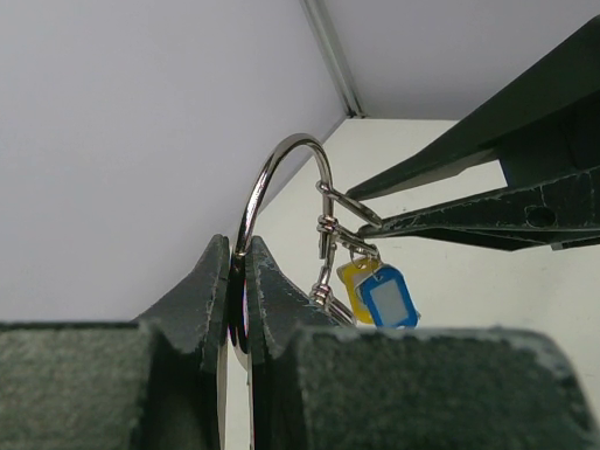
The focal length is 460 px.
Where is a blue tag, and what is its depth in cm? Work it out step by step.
Location: (383, 292)
Endpoints: (367, 308), (407, 292)
Apparent size = sqrt((407 - 367)^2 + (308 - 292)^2) = 43 px
Actual size: about 2.2 cm
Distance from the camera = focal length * actual size / apparent size = 460 * 2.2 / 43 = 23.5 cm
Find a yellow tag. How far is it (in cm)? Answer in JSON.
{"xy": [351, 275], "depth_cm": 23.3}
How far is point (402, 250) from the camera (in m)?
0.623
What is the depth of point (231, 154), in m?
0.823
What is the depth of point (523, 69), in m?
0.688
